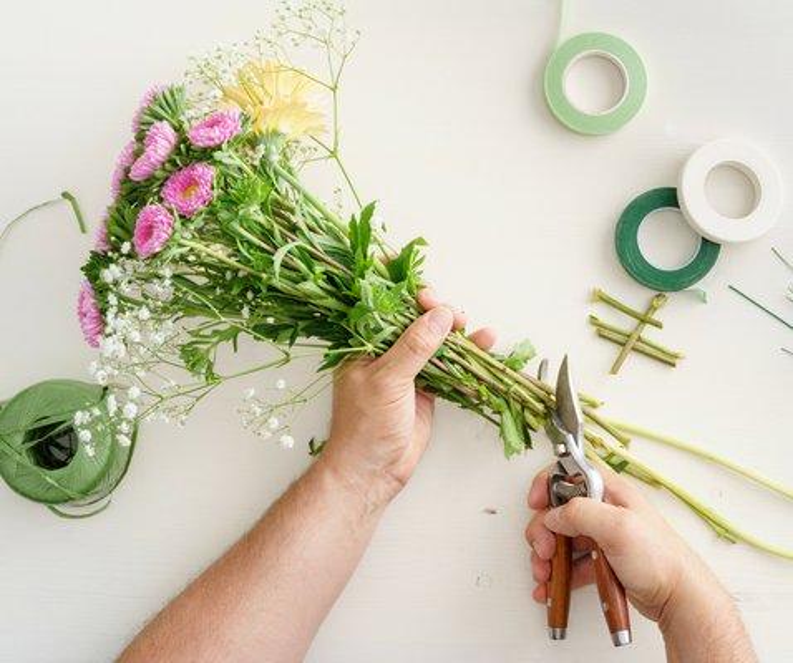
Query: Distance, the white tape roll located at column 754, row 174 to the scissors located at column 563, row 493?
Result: 26.8 cm
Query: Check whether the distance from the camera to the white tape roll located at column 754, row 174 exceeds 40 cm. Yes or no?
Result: Yes
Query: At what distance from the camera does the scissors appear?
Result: 81.5 cm
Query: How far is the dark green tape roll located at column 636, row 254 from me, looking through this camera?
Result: 86.5 cm
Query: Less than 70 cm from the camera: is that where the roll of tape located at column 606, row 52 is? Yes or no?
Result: No
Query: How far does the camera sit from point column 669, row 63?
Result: 87.3 cm
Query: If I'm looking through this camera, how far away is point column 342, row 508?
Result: 83.5 cm
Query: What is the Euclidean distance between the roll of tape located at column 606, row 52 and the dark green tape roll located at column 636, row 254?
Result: 14.9 cm
